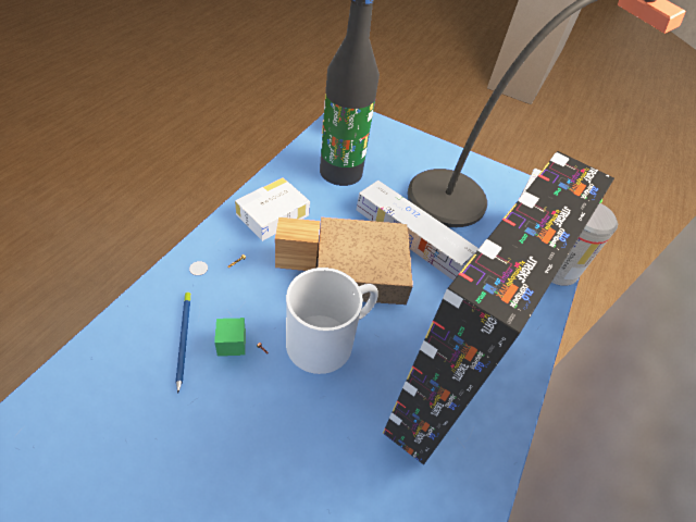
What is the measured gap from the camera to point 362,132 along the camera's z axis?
0.744 m

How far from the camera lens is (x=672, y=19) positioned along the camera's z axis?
65.2cm

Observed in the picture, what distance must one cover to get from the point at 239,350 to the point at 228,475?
0.142 meters

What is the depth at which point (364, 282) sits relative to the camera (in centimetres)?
63.5

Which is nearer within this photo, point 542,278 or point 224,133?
point 542,278

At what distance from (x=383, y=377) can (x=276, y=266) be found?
0.720 ft

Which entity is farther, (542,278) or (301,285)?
(301,285)

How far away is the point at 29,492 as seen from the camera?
1.574ft

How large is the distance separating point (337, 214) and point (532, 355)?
0.355m

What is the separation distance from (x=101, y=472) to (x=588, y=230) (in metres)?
0.644

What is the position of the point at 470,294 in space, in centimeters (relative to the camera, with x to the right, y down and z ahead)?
(8.6, 2.3, 33.7)

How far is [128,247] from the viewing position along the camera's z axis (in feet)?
5.811

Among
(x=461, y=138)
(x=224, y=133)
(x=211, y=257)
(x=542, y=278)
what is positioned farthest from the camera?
(x=461, y=138)

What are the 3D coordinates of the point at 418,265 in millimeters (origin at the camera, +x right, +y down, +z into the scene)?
(105, 7, 723)

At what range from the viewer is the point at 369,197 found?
0.750m

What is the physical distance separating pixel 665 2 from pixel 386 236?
500 millimetres

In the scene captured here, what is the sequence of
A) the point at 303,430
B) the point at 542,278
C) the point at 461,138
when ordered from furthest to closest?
the point at 461,138 > the point at 303,430 > the point at 542,278

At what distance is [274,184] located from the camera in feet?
2.481

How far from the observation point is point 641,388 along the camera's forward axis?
0.693 metres

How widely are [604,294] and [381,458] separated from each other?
1647 millimetres

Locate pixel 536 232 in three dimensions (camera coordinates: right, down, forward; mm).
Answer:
(150, -23, 384)

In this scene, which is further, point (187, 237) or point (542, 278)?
point (187, 237)

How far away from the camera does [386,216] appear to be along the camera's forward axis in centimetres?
73.9
